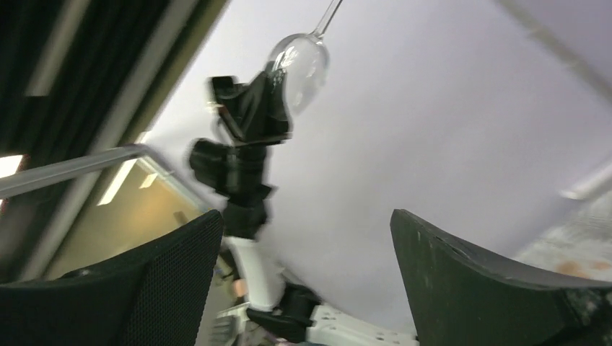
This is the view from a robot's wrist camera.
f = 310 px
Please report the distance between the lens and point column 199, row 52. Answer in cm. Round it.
Maybe 80 cm.
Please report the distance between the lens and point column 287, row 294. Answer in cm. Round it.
Maybe 61 cm.
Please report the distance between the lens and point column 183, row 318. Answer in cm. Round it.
Maybe 10 cm.
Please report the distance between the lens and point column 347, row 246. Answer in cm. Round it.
Maybe 86 cm.
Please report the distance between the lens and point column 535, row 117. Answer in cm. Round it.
Maybe 68 cm.
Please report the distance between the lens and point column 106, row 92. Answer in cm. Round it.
Maybe 223 cm.
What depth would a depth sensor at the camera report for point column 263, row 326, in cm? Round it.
I'd say 59 cm.
